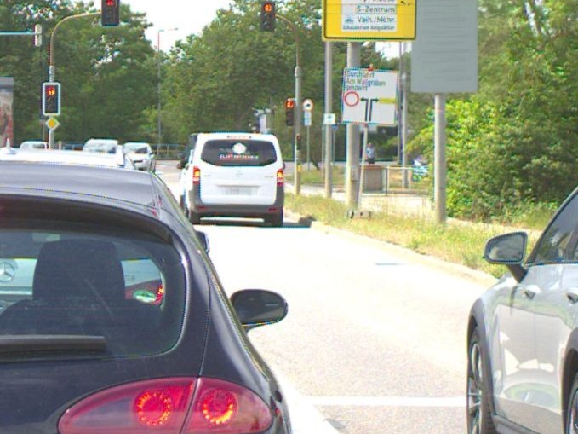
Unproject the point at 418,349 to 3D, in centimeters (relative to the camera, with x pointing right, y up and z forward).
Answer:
(96, -98, 2193)

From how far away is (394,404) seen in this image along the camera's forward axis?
17.4m

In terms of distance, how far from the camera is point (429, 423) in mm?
16355

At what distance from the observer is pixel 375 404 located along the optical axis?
17364 millimetres

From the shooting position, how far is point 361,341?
22892mm

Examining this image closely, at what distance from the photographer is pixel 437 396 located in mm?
18109

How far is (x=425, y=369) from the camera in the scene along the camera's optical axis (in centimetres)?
2022

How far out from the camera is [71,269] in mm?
6527

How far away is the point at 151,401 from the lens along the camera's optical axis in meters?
6.37

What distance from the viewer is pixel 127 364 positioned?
686 cm
